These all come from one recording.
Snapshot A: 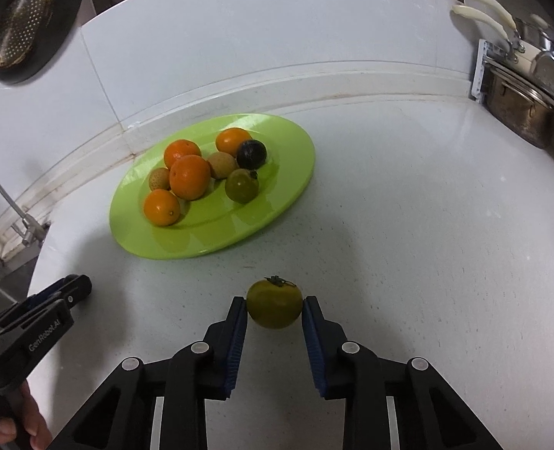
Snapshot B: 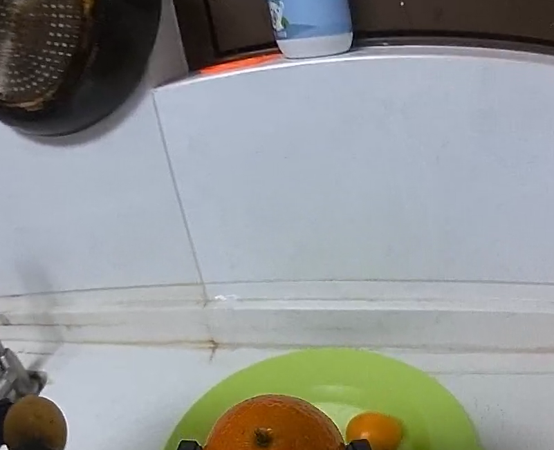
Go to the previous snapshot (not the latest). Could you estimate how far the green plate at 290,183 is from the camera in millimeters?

Around 187 millimeters

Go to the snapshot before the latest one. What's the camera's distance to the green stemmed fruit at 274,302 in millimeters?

Around 109 millimeters

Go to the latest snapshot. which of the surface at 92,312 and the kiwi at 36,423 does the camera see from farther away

The surface at 92,312

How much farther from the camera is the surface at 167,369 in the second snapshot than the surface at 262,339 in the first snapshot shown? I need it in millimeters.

251 millimeters

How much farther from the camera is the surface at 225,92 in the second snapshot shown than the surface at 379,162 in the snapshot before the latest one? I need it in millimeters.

96 millimeters

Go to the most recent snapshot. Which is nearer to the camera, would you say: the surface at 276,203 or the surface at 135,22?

The surface at 135,22

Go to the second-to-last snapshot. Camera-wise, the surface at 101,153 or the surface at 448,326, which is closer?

The surface at 448,326

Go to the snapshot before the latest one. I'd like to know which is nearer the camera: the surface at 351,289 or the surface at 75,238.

The surface at 351,289

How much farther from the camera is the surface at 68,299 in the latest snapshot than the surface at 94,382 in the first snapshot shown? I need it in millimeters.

332 millimeters

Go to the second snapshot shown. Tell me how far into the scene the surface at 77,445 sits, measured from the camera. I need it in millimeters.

Around 302 millimeters

